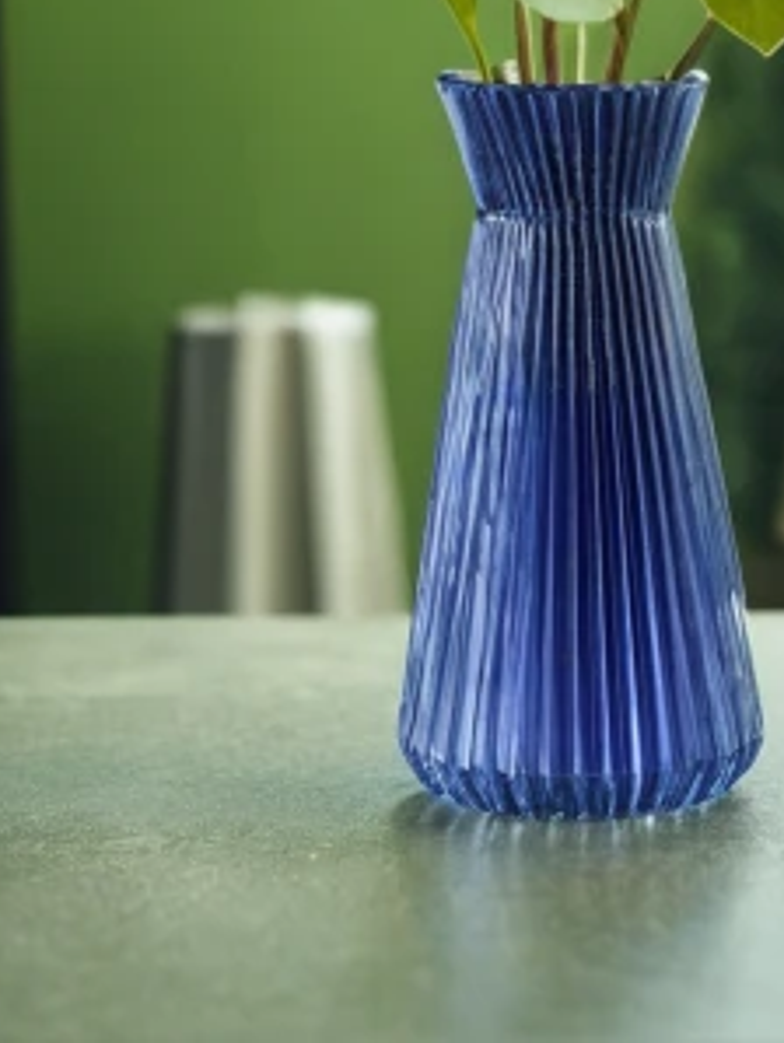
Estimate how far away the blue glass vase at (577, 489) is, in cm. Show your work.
Endpoints: (582, 86), (577, 817)
Physical size ≈ 20.0 cm
Apparent size = √((582 - 577)² + (817 - 86)²) = 731 px
Focal length ≈ 4590 px
Depth = focal length · physical size / apparent size = 4590 · 20.0 / 731 = 125.6 cm
